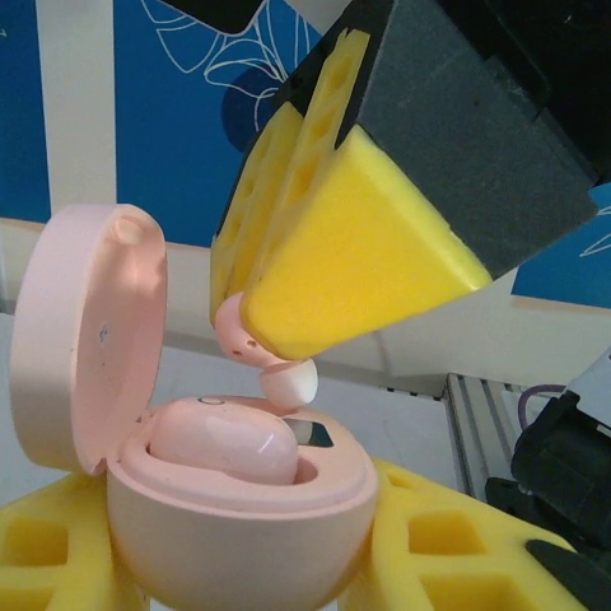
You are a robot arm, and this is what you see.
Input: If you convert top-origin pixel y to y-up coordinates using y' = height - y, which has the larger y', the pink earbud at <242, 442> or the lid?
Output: The lid
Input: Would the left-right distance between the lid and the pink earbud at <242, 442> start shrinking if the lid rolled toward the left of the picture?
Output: No
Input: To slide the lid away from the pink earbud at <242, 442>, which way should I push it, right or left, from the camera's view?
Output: Left
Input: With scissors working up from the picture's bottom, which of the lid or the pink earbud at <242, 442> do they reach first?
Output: The pink earbud
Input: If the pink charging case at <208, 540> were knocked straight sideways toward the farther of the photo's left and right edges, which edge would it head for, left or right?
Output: Right
